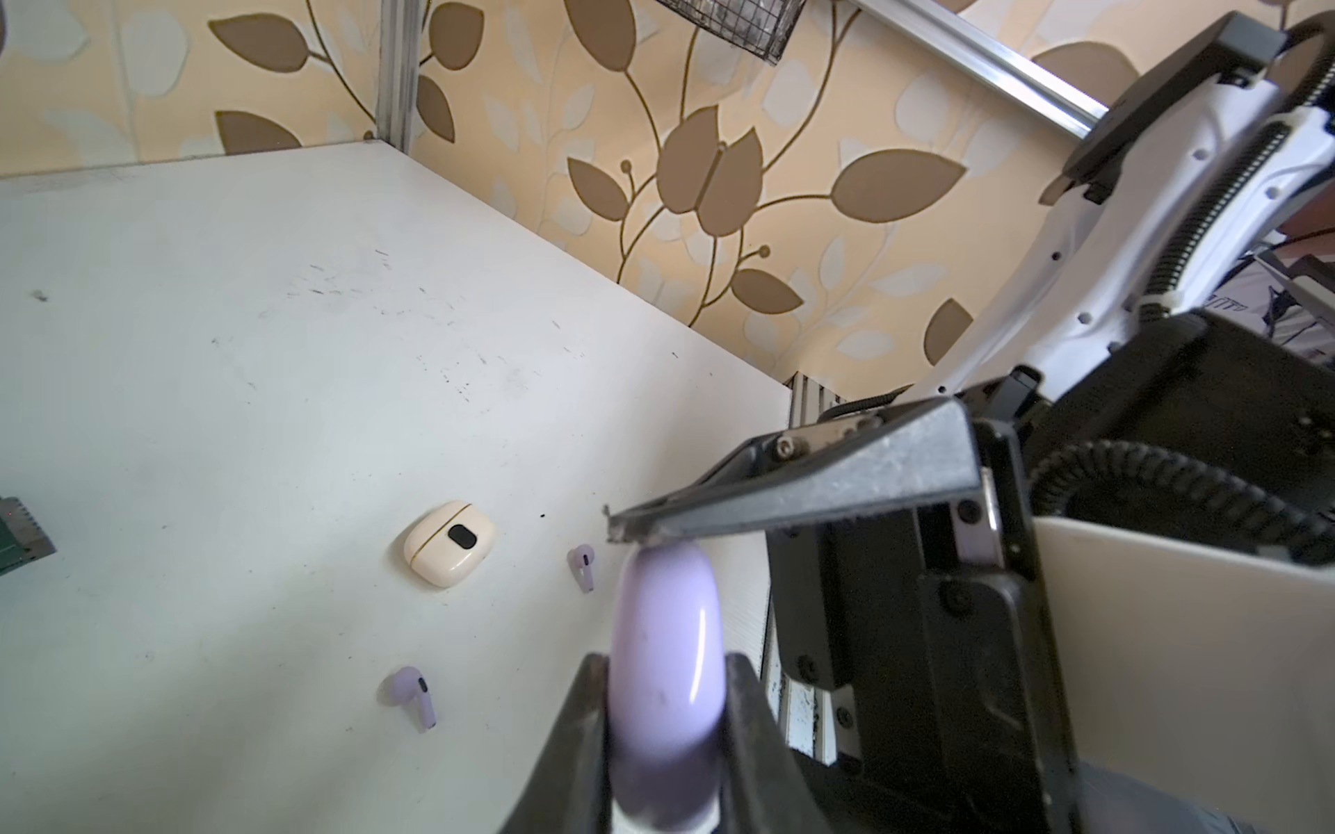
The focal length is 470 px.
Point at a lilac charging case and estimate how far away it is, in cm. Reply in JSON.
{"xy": [669, 634], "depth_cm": 8.0}
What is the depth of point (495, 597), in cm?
30.5
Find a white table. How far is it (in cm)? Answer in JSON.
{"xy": [217, 363], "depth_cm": 33.5}
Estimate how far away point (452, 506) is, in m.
0.312
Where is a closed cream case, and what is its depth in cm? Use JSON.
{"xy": [450, 543], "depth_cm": 29.4}
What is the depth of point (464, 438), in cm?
38.1
